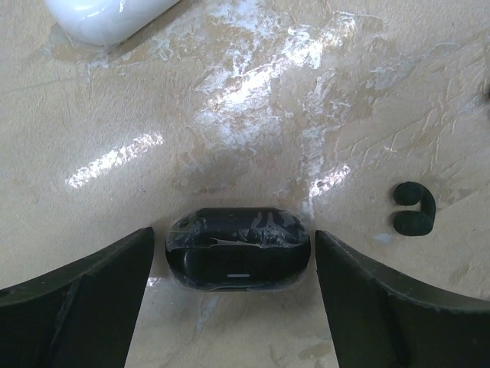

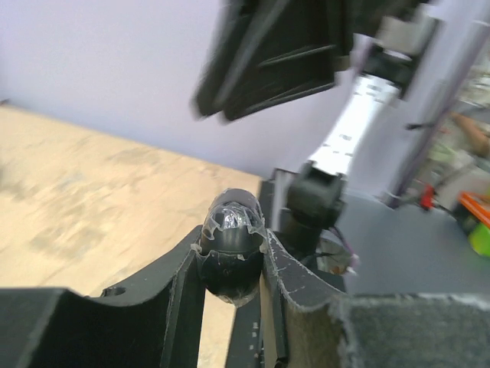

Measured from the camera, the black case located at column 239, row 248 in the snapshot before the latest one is 12.8 centimetres away.
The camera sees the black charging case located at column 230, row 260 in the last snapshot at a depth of 10.9 centimetres.
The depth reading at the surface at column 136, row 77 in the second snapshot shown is 70.4 centimetres.
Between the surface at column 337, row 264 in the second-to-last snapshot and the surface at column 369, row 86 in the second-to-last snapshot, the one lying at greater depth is the surface at column 369, row 86 in the second-to-last snapshot.
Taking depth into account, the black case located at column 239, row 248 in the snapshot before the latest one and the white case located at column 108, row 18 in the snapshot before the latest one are 10.6 centimetres apart.
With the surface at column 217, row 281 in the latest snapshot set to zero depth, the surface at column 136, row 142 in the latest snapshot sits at 62.1 centimetres.
